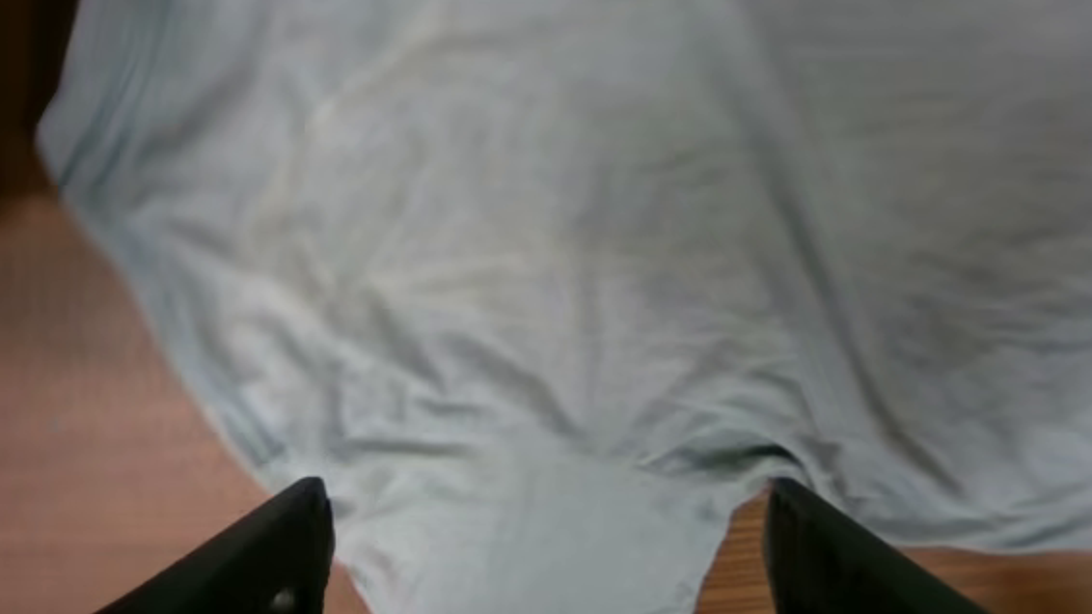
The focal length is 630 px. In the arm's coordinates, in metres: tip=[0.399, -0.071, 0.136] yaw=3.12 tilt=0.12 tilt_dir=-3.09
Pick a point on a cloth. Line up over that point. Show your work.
Cloth: at (604, 226)
Spot straight below the gripper: (503, 204)
Offset right in the image ~ 0.037 m
Offset up in the image ~ -0.010 m
Image right, in the arm's axes = (cos(yaw), sin(yaw)) = (cos(3.12), sin(3.12)) = (-1.000, 0.022)
Image up, in the arm's axes = (-sin(yaw), cos(yaw)) = (-0.022, -1.000)
Move = offset right * image right + offset up * image up = 0.037 * (-1.000, 0.022) + (-0.010) * (-0.022, -1.000) = (-0.037, 0.011) m
New position = tip + move = (0.399, -0.071) + (-0.037, 0.011) = (0.362, -0.060) m
Distance to move = sqrt((-0.037)**2 + 0.011**2) = 0.039 m
Lined up to begin with (within 0.02 m)? 0.039 >= 0.02, so no
